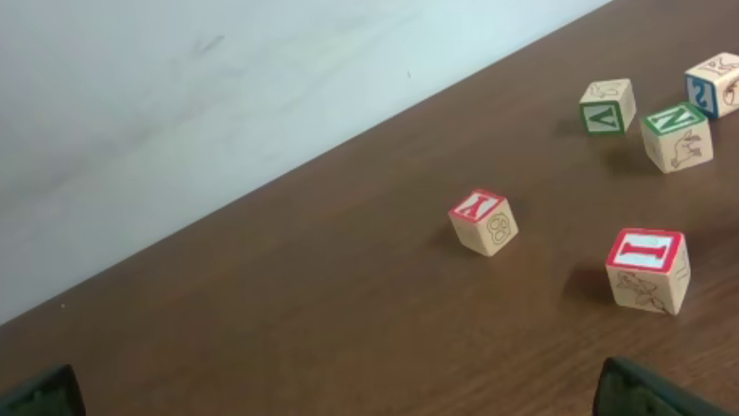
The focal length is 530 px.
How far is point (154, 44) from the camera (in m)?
0.563
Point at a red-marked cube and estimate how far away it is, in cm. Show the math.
Pixel: (649, 261)
Edge pixels: (606, 266), (690, 275)
Apparent span = sqrt((690 - 606)^2 + (275 - 266)^2) = 84 px
True span ≈ 4.2 cm
Distance = focal length * true span / apparent span = 530 * 4.2 / 84 = 26.5 cm
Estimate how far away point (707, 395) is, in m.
0.229
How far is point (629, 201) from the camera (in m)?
0.344
